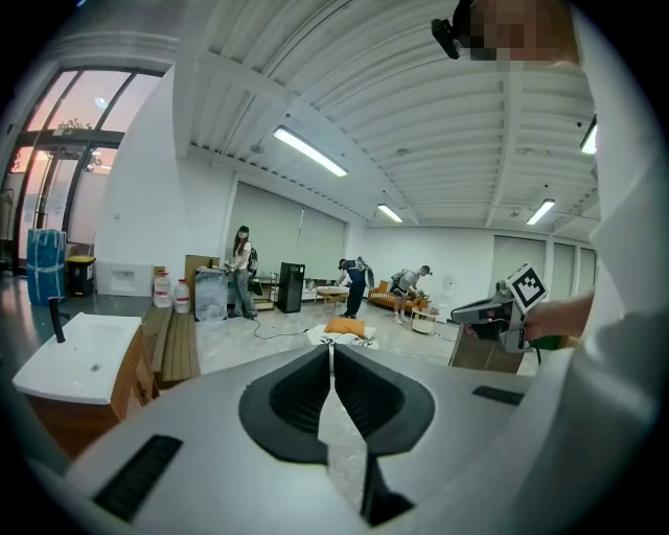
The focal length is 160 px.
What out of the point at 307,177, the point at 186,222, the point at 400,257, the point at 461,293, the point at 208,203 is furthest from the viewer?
the point at 400,257

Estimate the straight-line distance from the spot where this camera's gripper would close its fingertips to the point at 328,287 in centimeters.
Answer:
472.8

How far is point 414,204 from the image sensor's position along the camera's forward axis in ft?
11.686

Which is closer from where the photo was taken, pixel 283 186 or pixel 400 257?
pixel 283 186

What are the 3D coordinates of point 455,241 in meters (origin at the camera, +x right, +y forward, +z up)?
(3.475, 3.727, 0.738)

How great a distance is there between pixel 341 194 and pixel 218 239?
3.004 meters

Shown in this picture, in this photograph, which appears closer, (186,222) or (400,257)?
(186,222)

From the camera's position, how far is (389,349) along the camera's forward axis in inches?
86.35

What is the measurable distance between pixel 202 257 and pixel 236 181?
1609 millimetres

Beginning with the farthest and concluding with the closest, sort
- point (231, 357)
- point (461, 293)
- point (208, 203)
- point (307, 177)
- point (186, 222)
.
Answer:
point (461, 293) > point (307, 177) > point (208, 203) > point (186, 222) > point (231, 357)

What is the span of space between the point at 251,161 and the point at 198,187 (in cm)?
113.1

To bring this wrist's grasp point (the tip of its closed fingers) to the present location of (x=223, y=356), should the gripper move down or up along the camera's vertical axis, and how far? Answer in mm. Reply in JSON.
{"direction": "down", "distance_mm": 934}

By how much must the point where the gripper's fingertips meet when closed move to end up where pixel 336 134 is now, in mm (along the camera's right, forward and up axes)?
(58, 1628, 1850)

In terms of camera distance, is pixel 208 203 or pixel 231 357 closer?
pixel 231 357

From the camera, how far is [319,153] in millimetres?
1736

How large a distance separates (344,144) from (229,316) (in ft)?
10.893

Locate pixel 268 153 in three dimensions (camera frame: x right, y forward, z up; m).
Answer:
(-1.104, 2.301, 2.025)

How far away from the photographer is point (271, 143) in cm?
204.0

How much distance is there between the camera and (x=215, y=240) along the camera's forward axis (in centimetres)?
251.3

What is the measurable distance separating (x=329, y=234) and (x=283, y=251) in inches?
64.93

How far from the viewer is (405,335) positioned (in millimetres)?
2736

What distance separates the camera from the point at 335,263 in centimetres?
509.6

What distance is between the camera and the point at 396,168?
91.63 inches

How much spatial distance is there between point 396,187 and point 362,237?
2.751m

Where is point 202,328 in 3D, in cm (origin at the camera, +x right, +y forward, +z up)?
(-186.5, 183.0, -87.8)

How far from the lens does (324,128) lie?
164.1cm

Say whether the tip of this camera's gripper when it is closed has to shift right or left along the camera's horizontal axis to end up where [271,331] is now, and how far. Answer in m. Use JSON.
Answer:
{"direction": "left", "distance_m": 0.936}
